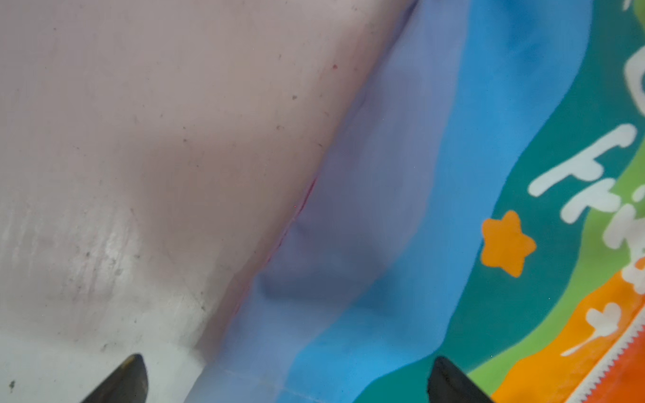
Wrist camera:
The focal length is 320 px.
**For this image, determine the depth of the point at (459, 123).**
11.7 cm

**Ranking the point at (643, 204) and the point at (269, 159) by distance from the camera, which comes out farther?**
the point at (643, 204)

**Now find how far the point at (643, 204) is from the point at (459, 123).**
8.7 cm

**Not the pixel distance, the real one: how far is the point at (269, 159) from the point at (470, 262)?**
8.4 cm

**what is distance of the point at (470, 262) to the camera**
13.0 cm

**28 cm — is the point at (477, 220) closer than that to the camera? (Y/N)**
Y

